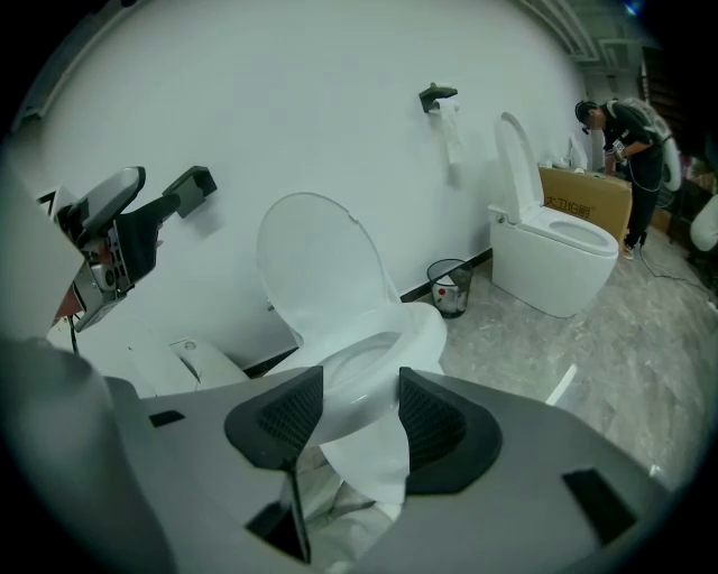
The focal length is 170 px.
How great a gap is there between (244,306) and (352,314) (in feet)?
1.956

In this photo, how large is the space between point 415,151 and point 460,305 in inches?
31.67

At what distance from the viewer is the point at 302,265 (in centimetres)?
46.1

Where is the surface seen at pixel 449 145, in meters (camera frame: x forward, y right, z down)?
(0.654, 0.450, -0.717)

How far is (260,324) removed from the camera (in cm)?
82.5

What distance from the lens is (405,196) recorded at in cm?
73.8

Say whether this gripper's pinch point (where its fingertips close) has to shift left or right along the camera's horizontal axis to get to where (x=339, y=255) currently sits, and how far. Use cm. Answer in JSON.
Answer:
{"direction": "left", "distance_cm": 5.4}

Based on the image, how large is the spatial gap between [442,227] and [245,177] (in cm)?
98.3

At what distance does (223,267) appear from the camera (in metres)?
0.635

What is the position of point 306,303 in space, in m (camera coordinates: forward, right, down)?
(0.497, -0.163, 0.052)

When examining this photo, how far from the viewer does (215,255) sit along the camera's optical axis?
600mm

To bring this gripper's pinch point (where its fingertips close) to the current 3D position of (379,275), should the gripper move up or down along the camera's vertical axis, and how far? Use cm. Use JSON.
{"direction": "up", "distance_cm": 8.7}

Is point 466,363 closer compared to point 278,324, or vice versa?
point 466,363

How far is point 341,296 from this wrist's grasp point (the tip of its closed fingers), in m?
0.415

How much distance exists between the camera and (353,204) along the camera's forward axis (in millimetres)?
693

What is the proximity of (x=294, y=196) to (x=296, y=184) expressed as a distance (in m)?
0.256

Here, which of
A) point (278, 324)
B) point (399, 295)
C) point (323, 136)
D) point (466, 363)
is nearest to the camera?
point (323, 136)

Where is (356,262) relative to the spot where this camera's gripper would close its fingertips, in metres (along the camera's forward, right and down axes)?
(0.387, -0.006, -0.121)

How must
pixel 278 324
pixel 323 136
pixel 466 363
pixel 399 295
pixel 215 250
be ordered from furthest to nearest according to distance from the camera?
pixel 399 295
pixel 278 324
pixel 466 363
pixel 215 250
pixel 323 136

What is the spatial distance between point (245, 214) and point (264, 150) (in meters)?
0.260

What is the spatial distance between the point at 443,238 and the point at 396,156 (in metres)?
0.521

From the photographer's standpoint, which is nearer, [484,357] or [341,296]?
[341,296]

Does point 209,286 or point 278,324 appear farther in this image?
point 278,324

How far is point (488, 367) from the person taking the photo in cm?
60.8

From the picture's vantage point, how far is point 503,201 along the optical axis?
68.8cm

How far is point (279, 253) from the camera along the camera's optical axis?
437mm

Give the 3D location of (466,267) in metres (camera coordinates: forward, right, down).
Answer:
(1.051, 0.724, -0.129)
